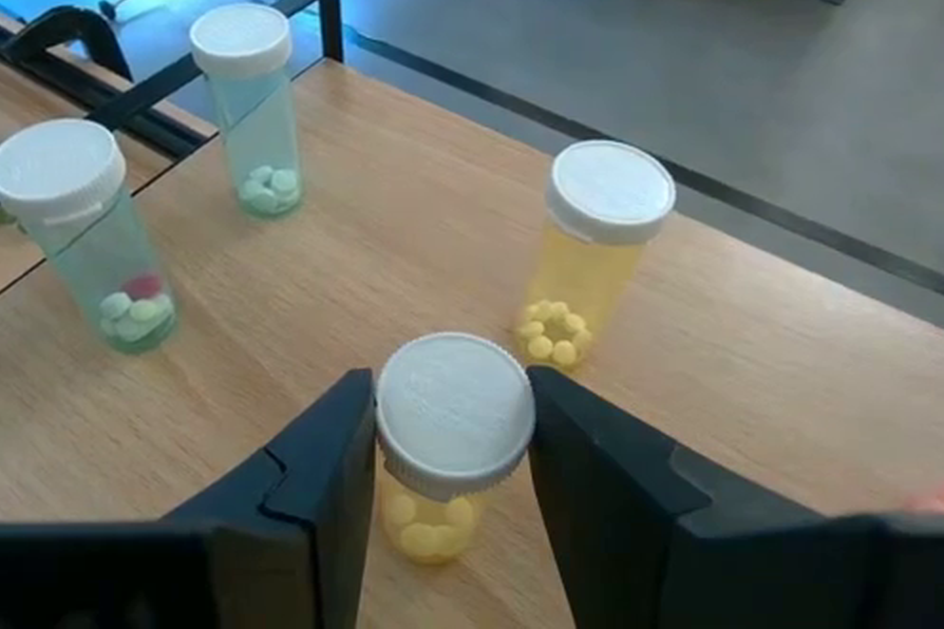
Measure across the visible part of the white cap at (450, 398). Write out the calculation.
True size ~ 2.6 cm
Edge pixels: (435, 335), (473, 490)
Size in pixels = sqrt((473 - 435)**2 + (490 - 335)**2) = 160 px
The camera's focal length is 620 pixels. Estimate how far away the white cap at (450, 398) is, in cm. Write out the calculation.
Depth = focal length * true size / size in pixels = 620 * 2.6 / 160 = 10.1 cm
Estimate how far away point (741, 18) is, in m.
2.27
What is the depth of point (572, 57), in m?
2.10
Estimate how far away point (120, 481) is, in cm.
15.1
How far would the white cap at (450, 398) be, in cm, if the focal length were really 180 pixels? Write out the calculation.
Depth = focal length * true size / size in pixels = 180 * 2.6 / 160 = 2.9 cm
